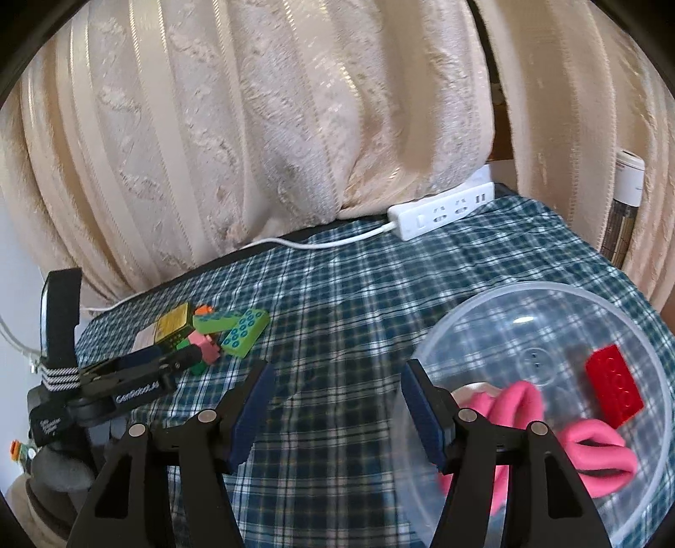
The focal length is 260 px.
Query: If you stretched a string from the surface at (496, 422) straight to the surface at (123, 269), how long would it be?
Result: roughly 73 centimeters
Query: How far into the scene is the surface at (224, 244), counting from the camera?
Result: roughly 47 centimeters
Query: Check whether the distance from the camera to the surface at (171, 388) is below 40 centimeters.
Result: yep
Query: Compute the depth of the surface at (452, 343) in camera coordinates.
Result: roughly 20 centimeters
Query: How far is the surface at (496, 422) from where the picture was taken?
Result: roughly 11 centimeters
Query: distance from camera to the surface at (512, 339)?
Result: roughly 18 centimeters
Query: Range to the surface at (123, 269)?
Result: roughly 48 centimeters
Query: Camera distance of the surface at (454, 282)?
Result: roughly 26 centimeters
